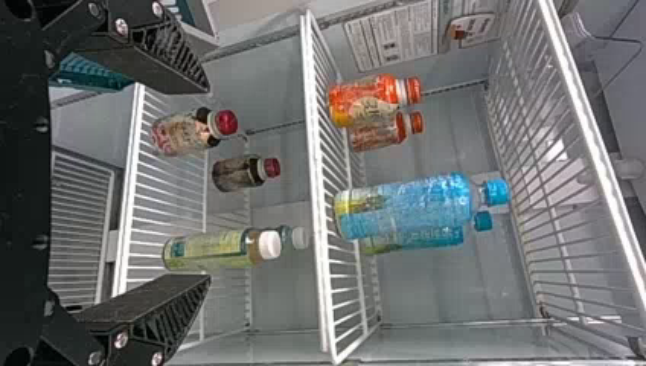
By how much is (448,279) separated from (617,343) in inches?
12.32

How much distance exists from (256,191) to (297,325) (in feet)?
1.039

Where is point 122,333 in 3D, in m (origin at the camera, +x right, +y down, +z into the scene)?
(-0.069, 0.051, 0.110)

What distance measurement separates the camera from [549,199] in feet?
1.501

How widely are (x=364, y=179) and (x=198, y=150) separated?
35.0 cm

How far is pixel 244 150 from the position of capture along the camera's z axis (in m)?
0.821

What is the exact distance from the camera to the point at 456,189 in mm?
377

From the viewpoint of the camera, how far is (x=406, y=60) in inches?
23.66

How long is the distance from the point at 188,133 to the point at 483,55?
0.532 meters

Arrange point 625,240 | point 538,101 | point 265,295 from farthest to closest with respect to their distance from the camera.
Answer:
point 265,295 > point 538,101 > point 625,240

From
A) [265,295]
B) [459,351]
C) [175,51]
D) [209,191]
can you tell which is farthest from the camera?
[265,295]

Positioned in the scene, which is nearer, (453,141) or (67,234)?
(453,141)

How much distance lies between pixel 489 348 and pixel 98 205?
3.375 feet

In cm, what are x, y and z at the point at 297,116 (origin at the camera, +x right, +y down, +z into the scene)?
(-7.0, -14.9, 76.2)

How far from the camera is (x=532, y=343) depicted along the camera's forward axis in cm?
39.5

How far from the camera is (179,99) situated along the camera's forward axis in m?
0.638

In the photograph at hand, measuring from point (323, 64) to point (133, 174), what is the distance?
33.0cm

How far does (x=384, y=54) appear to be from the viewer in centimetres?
58.1

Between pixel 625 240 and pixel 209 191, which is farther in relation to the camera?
pixel 209 191

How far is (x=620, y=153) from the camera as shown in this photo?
590mm

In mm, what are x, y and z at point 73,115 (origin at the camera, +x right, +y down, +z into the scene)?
(-550, -144, 709)

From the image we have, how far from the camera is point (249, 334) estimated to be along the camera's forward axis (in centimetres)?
67.5

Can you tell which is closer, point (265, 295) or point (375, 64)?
point (375, 64)
